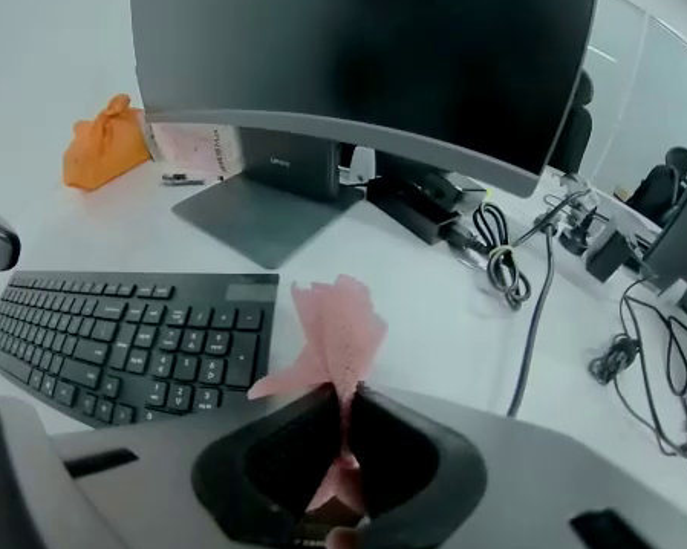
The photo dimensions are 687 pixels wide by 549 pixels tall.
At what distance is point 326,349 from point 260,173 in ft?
1.011

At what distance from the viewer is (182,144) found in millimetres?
358

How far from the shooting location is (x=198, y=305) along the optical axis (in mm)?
158

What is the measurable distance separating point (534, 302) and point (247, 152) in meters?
0.421

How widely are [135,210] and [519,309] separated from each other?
53.8 cm

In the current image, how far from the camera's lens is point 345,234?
0.869 feet

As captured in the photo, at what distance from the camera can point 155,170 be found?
404 millimetres

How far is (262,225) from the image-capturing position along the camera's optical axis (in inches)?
10.02

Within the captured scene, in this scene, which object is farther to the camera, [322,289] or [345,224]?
[345,224]

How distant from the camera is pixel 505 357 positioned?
16.6 centimetres

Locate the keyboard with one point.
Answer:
(110, 331)

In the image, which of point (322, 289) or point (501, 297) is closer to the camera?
point (322, 289)

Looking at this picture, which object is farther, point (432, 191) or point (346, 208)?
point (346, 208)

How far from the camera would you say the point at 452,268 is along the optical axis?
0.236 metres

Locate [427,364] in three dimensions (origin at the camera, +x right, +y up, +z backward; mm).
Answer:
(63, -68, -162)

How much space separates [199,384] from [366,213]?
26.1 centimetres

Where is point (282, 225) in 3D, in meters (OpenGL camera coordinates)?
(-0.069, 0.056, -0.255)

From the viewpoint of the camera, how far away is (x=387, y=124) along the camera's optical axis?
135 millimetres

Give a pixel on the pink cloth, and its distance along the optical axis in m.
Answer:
(340, 323), 0.104 m
